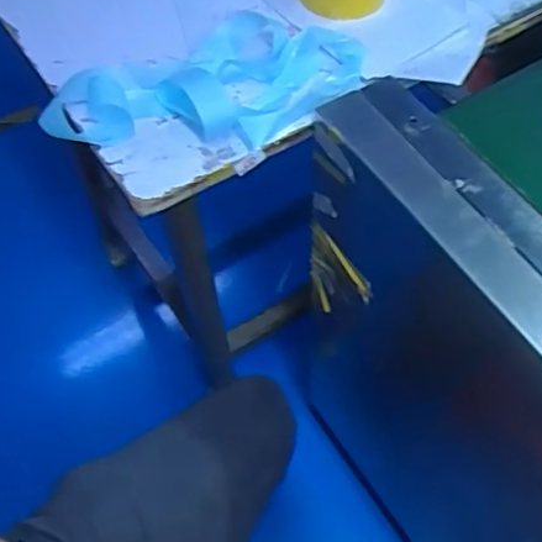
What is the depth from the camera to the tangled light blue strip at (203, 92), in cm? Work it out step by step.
Edges: (71, 141), (351, 38)
Real size parallel to the image plane ≈ 28.0 cm
Apparent size = √((351 - 71)² + (141 - 38)²) = 298 px
Focal length ≈ 690 px
Distance from the camera = focal length × real size / apparent size = 690 × 28.0 / 298 = 64.8 cm
